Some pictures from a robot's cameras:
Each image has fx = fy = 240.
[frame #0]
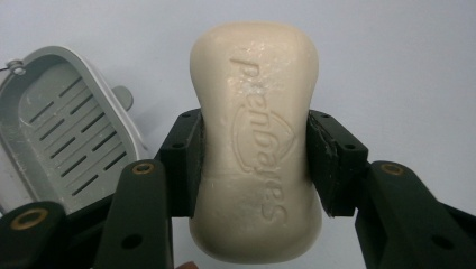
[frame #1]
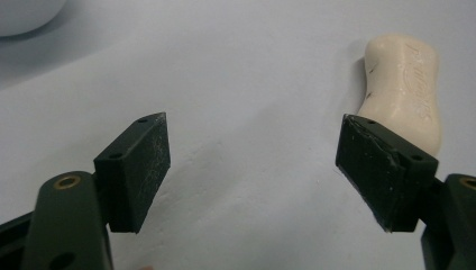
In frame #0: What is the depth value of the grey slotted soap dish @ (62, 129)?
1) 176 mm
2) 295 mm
1)
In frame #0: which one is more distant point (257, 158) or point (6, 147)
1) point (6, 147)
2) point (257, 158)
1)
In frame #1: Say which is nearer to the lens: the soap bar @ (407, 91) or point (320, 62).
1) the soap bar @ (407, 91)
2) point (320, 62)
1)
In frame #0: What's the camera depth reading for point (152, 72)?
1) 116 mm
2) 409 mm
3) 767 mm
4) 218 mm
4)
